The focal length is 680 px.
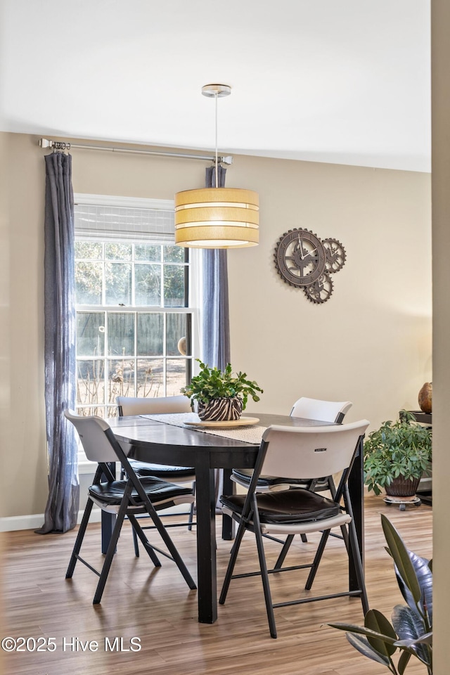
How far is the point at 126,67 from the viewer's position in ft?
11.7

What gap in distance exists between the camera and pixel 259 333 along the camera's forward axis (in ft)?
17.6

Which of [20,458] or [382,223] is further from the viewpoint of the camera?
[382,223]

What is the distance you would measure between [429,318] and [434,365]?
5104mm

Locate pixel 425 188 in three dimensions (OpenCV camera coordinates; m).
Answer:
(1.76, -1.32, 5.97)

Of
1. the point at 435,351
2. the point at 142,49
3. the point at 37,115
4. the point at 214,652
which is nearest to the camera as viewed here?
the point at 435,351

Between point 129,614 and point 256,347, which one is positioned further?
point 256,347

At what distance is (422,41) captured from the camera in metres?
3.27

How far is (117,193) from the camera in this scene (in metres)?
4.95

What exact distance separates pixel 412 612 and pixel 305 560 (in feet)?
8.33

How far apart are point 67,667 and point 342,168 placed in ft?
14.3

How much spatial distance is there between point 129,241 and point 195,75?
1.63 meters

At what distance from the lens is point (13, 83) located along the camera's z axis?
3.76m

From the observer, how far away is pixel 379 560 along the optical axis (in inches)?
155

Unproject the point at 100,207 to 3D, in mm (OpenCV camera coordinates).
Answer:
(-912, -953, 4945)

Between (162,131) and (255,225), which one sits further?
(162,131)

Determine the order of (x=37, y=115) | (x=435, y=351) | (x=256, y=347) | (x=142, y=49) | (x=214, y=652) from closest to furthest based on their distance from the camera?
(x=435, y=351) < (x=214, y=652) < (x=142, y=49) < (x=37, y=115) < (x=256, y=347)

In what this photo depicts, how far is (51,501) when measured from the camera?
15.0ft

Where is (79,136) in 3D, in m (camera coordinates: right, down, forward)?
(-1.03, -1.42, 4.79)

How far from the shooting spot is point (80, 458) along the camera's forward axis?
4.89 m

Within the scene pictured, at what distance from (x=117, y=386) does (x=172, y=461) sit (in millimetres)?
2112

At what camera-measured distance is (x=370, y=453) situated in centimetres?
541

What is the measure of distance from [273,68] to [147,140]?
61.8 inches
